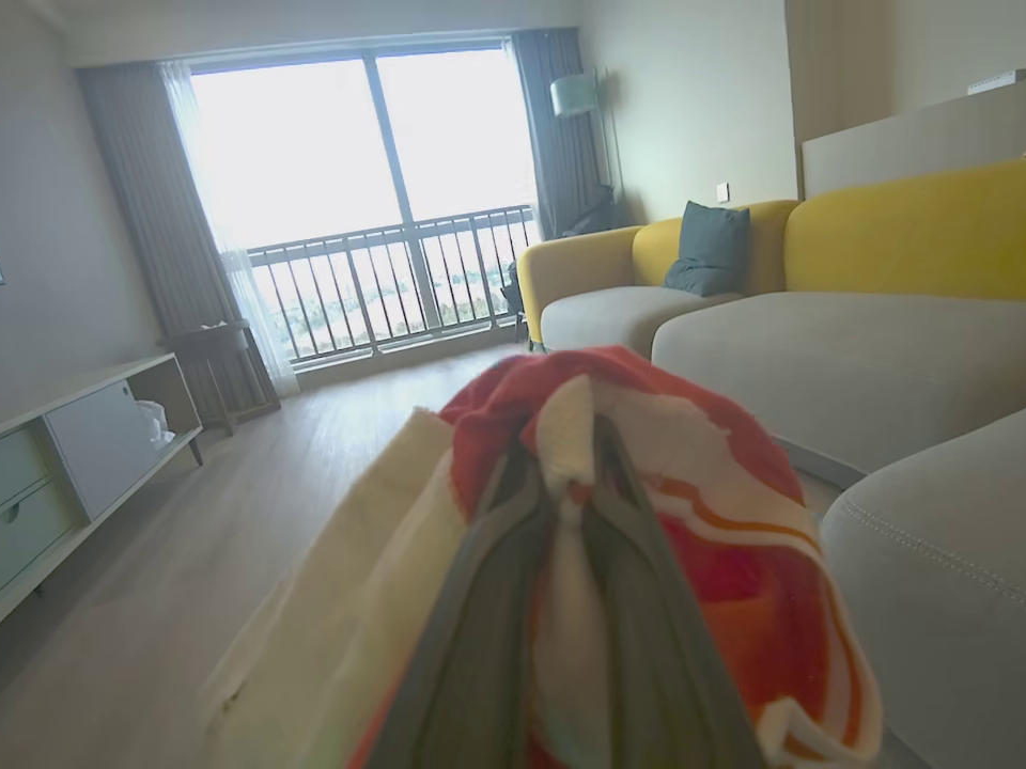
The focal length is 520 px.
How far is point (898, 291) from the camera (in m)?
1.446
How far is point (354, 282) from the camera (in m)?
3.393
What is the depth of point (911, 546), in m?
0.500
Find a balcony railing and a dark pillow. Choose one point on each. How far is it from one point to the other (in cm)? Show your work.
Balcony railing: at (382, 286), depth ≈ 344.9 cm
Dark pillow: at (709, 270), depth ≈ 200.3 cm
Offset in the image plane ≈ 180.7 cm
Depth offset = 344.9 − 200.3 = 144.6 cm
Total distance = √(offset in the image plane² + depth offset²) = √(180.7² + 144.6²) = 231.4 cm
